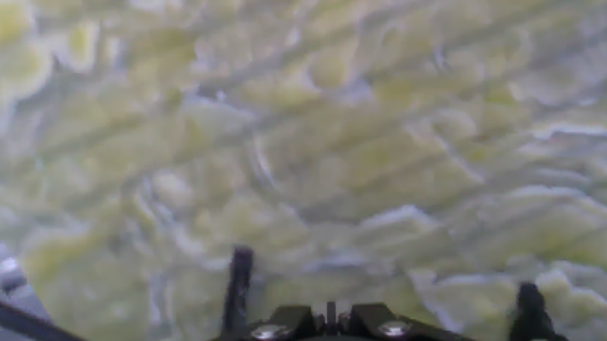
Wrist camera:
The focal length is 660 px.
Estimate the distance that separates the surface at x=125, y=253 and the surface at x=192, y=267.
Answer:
around 5.1 centimeters
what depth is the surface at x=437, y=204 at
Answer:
around 53.1 centimeters
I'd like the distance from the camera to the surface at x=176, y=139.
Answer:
around 48.6 centimeters
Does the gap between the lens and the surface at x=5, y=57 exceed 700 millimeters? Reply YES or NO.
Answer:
NO
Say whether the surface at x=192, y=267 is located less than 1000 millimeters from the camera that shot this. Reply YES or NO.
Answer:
YES
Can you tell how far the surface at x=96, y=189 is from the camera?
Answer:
around 49.4 centimeters
